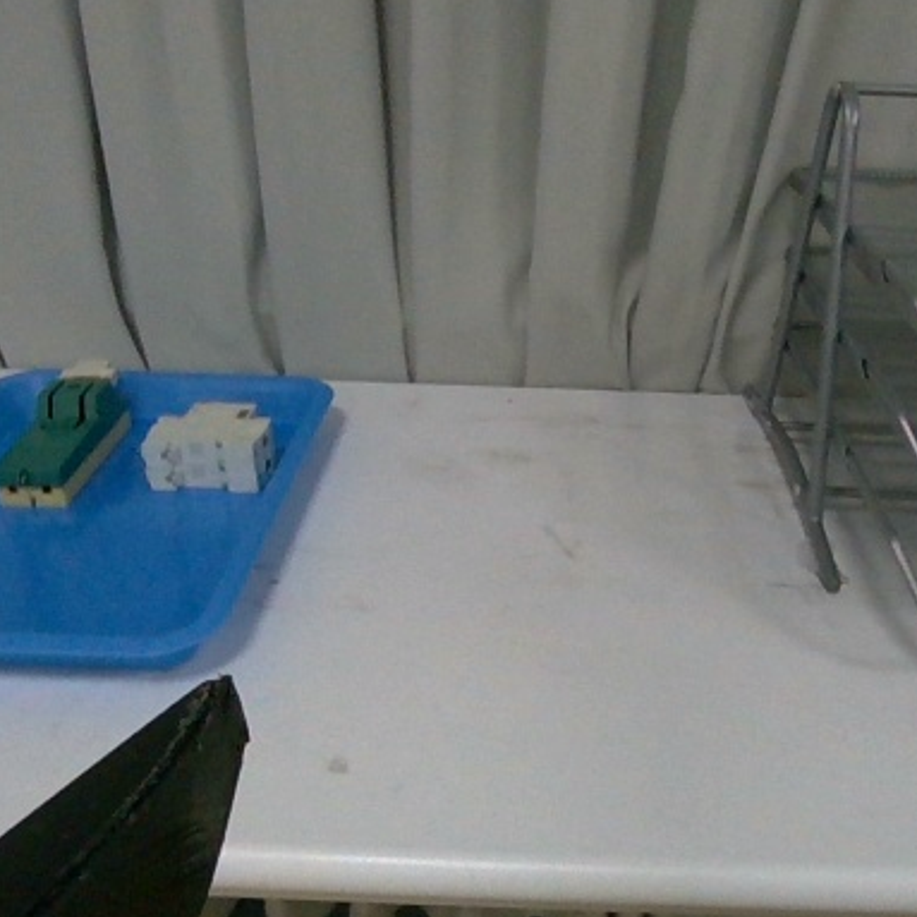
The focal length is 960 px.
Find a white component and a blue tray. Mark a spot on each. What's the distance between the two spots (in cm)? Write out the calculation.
White component: at (209, 448), depth: about 62.8 cm
Blue tray: at (32, 532), depth: about 59.5 cm
Gap across the image: about 11.4 cm
Depth gap = 62.8 - 59.5 = 3.3 cm
Distance = sqrt(gap across the image^2 + depth gap^2) = sqrt(11.4^2 + 3.3^2) = 11.9 cm
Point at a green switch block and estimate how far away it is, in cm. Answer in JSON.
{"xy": [61, 434], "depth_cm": 64.2}
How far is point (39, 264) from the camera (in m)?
0.740
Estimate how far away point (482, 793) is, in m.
0.427
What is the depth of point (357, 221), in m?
0.713
